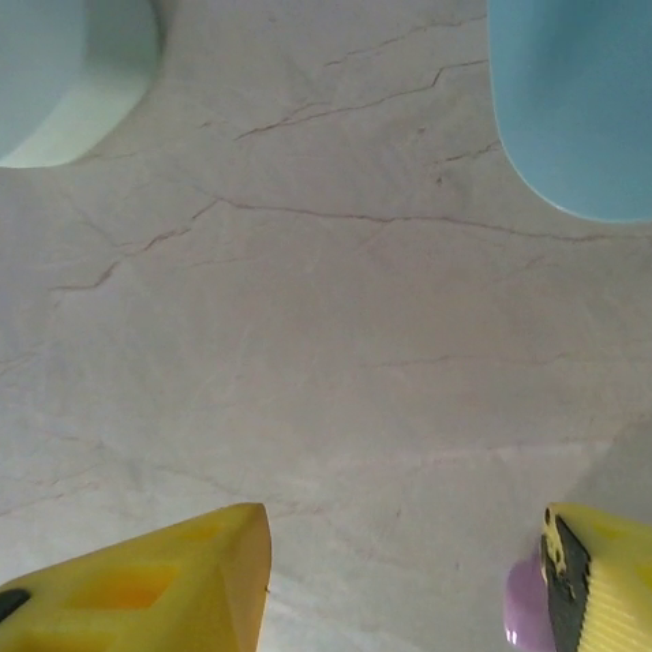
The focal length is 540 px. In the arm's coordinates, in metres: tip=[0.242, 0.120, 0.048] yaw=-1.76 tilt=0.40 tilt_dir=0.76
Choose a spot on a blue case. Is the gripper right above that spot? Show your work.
Blue case: at (636, 97)
Going straight down, the gripper lands at: (455, 442)
Error right in the image ≈ 0.033 m
Error up in the image ≈ 0.069 m
Image right, in the arm's axes = (cos(yaw), sin(yaw)) = (cos(-1.76), sin(-1.76)) = (-0.188, -0.982)
Image up, in the arm's axes = (-sin(yaw), cos(yaw)) = (0.982, -0.188)
Move = error right * image right + error up * image up = 0.033 * (-0.188, -0.982) + 0.069 * (0.982, -0.188) = (0.062, -0.045) m
Goal = tip + move = (0.242, 0.120) + (0.062, -0.045) = (0.304, 0.075) m
Length of the move = sqrt(0.062^2 + (-0.045)^2) = 0.077 m
Lined up (within 0.02 m)? 0.077 >= 0.02, so no
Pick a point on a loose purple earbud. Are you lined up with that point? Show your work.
Loose purple earbud: at (525, 609)
Going straight down, the gripper lands at: (455, 442)
Error right in the image ≈ 0.019 m
Error up in the image ≈ -0.037 m
Image right, in the arm's axes = (cos(yaw), sin(yaw)) = (cos(-1.76), sin(-1.76)) = (-0.188, -0.982)
Image up, in the arm's axes = (-sin(yaw), cos(yaw)) = (0.982, -0.188)
Move = error right * image right + error up * image up = 0.019 * (-0.188, -0.982) + (-0.037) * (0.982, -0.188) = (-0.040, -0.012) m
Goal = tip + move = (0.242, 0.120) + (-0.040, -0.012) = (0.202, 0.108) m
Length of the move = sqrt((-0.040)^2 + (-0.012)^2) = 0.042 m
Lined up (within 0.02 m)? 0.042 >= 0.02, so no
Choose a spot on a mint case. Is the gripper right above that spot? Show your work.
Mint case: at (48, 68)
Going straight down, the gripper lands at: (455, 442)
Error right in the image ≈ -0.078 m
Error up in the image ≈ 0.083 m
Image right, in the arm's axes = (cos(yaw), sin(yaw)) = (cos(-1.76), sin(-1.76)) = (-0.188, -0.982)
Image up, in the arm's axes = (-sin(yaw), cos(yaw)) = (0.982, -0.188)
Move = error right * image right + error up * image up = -0.078 * (-0.188, -0.982) + 0.083 * (0.982, -0.188) = (0.096, 0.061) m
Goal = tip + move = (0.242, 0.120) + (0.096, 0.061) = (0.338, 0.181) m
Length of the move = sqrt(0.096^2 + 0.061^2) = 0.114 m
Lined up (within 0.02 m)? 0.114 >= 0.02, so no
